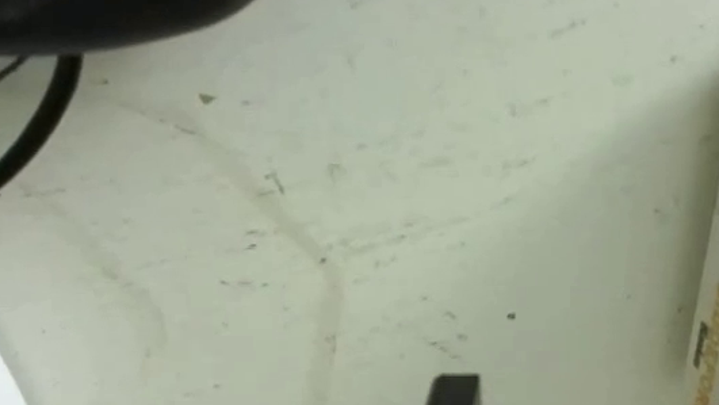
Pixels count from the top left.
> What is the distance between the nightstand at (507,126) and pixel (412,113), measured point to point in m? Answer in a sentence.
The 3D distance between the nightstand at (507,126) and pixel (412,113) comes to 0.021 metres.
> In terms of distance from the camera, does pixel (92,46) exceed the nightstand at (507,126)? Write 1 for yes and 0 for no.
0
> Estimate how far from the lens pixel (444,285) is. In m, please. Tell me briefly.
Pixel (444,285) lies at roughly 0.248 metres from the camera.
